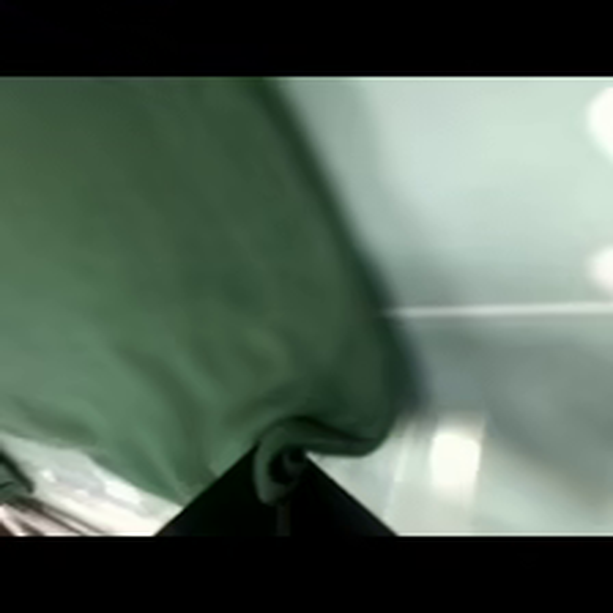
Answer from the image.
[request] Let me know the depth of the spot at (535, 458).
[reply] 14.8 cm from the camera.
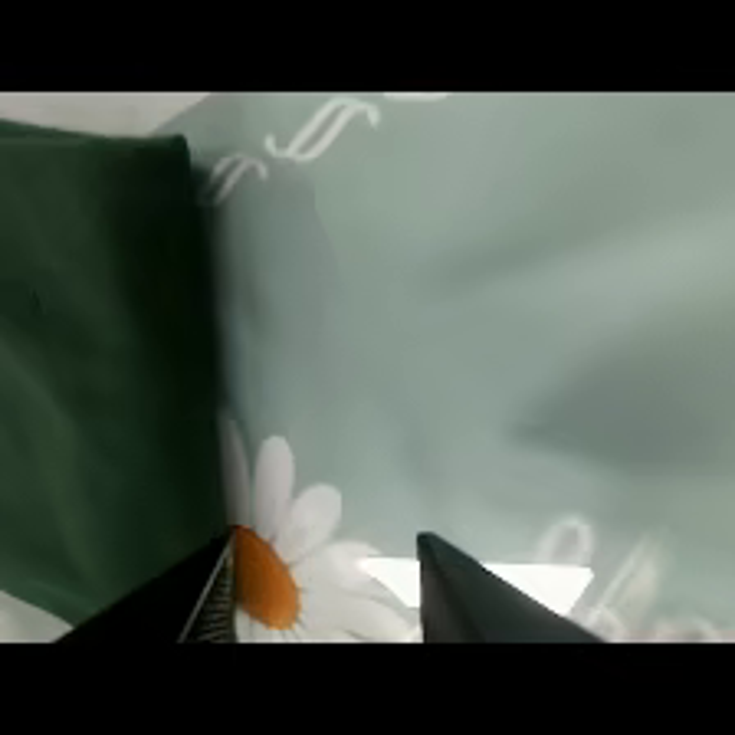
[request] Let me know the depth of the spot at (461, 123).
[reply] 15.6 cm from the camera.
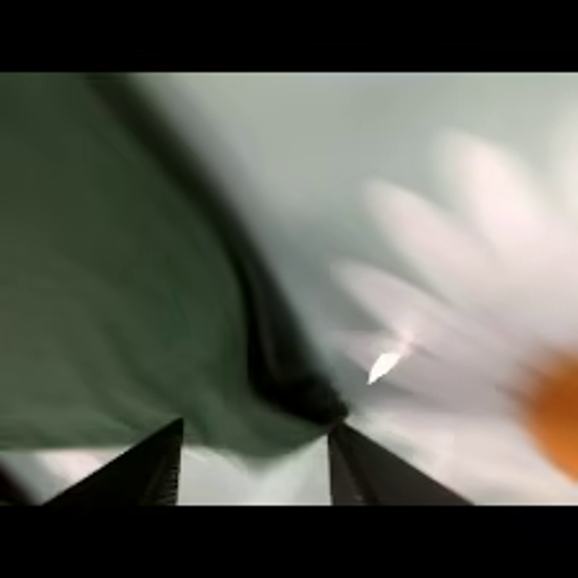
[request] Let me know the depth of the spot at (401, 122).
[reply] 11.7 cm from the camera.
